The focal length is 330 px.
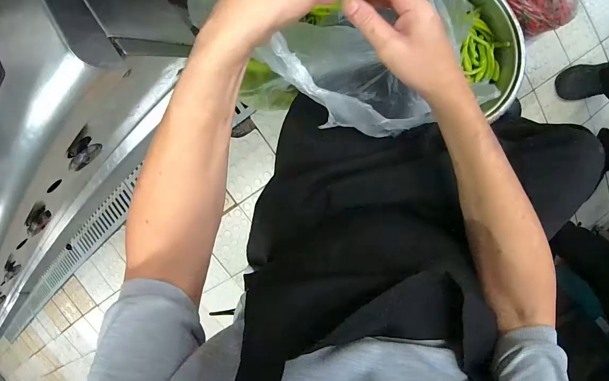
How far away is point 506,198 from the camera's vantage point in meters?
0.247

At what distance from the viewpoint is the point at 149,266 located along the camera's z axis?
24.6 centimetres

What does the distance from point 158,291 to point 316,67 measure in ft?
0.965

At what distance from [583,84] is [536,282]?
1112 mm

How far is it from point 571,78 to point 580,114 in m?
0.133

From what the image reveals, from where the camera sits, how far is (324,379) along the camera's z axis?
0.186 m

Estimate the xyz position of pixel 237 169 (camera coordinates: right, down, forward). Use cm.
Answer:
(-21.9, -6.9, 104.9)

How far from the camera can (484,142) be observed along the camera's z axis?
0.253 meters

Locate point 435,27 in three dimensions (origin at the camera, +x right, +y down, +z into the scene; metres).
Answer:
(0.114, -0.142, 0.243)

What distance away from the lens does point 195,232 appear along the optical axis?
0.855 ft

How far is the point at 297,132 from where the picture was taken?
43.2 cm

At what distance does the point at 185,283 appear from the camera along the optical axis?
0.266 metres

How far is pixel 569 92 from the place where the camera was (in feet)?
2.734

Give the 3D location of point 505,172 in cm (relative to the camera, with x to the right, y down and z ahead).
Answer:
(17.9, -1.7, 25.2)

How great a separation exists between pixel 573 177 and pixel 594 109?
821 millimetres

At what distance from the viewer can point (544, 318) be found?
0.233 metres
